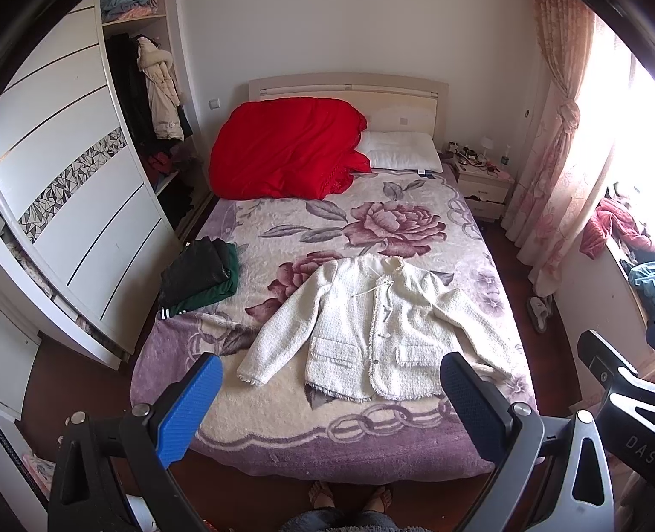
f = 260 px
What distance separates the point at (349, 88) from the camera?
56.0in.
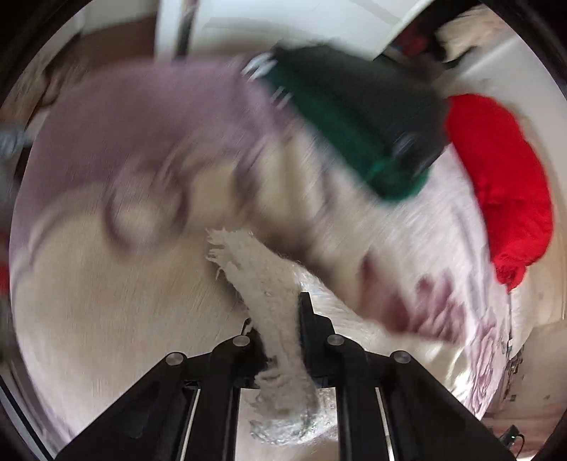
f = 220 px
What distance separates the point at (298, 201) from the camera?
9.3in.
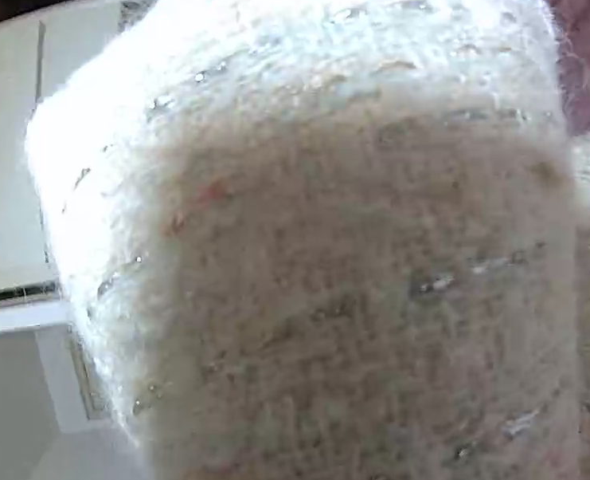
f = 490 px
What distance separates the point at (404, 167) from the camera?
2.4in.
